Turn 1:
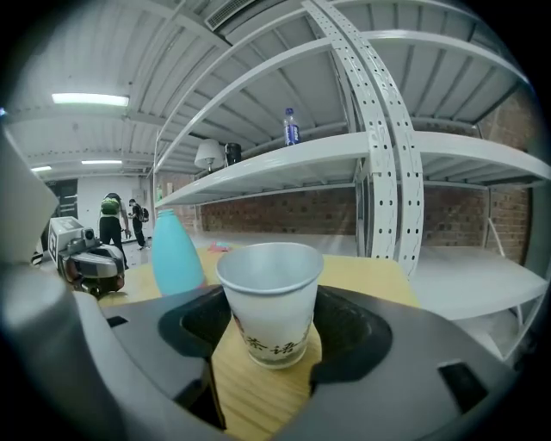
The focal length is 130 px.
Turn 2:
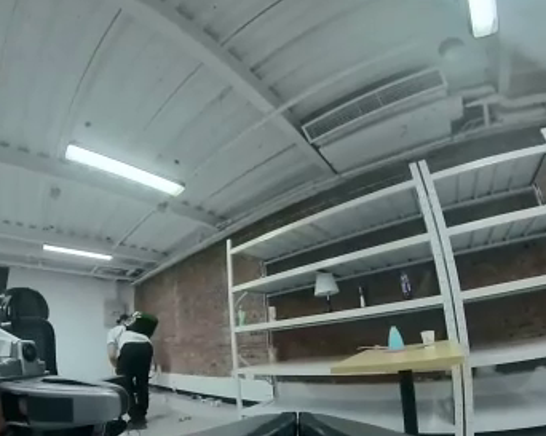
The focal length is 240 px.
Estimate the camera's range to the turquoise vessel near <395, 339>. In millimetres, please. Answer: 1073 mm
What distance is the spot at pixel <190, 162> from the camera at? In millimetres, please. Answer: 2789 mm
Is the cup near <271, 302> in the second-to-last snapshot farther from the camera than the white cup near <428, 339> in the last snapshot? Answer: no
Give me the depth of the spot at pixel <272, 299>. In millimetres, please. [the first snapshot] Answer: 57 mm
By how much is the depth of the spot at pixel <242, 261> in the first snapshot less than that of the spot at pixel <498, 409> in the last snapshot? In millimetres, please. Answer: 747 mm
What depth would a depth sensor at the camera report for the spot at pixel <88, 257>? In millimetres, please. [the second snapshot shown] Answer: 4437 mm
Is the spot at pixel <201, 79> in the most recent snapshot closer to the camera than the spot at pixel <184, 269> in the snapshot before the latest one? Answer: no
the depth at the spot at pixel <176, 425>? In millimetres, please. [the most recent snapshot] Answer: 1875 mm
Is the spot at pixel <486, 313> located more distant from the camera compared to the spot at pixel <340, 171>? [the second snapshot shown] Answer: no
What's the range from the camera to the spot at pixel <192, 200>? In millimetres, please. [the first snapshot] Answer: 1036 mm
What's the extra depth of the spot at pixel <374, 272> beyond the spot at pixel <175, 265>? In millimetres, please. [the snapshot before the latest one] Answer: 43 mm
